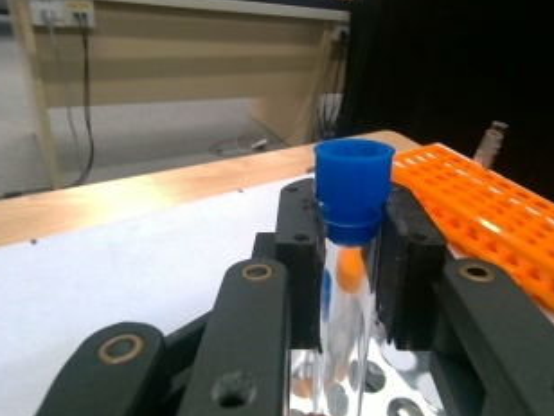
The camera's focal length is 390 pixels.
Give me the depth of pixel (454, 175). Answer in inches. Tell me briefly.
Approximately 17.6 in.
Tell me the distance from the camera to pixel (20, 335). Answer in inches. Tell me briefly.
Maybe 10.3 in.
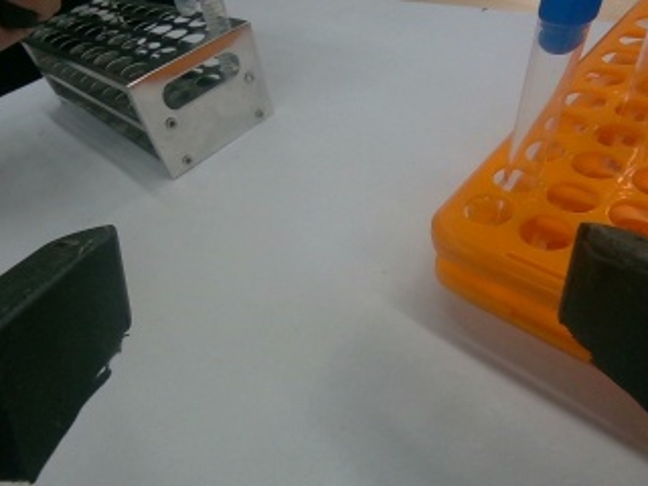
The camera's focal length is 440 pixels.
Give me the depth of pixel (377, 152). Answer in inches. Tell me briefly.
Approximately 11.6 in.
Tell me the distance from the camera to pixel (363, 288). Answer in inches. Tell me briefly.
Maybe 8.7 in.
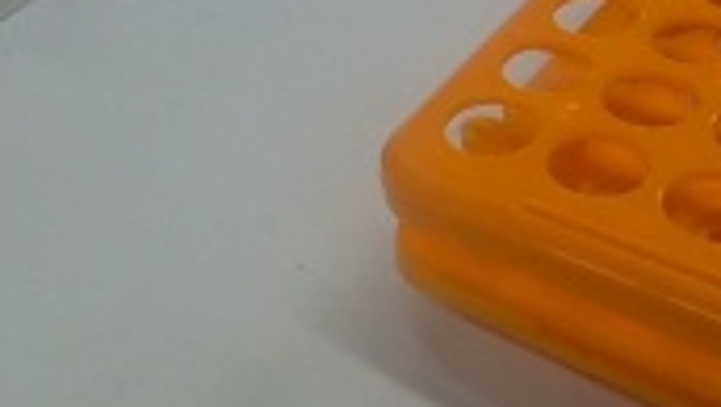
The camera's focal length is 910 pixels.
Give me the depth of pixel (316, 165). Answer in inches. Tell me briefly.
Approximately 10.2 in.
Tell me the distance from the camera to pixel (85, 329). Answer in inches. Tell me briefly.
Maybe 8.7 in.
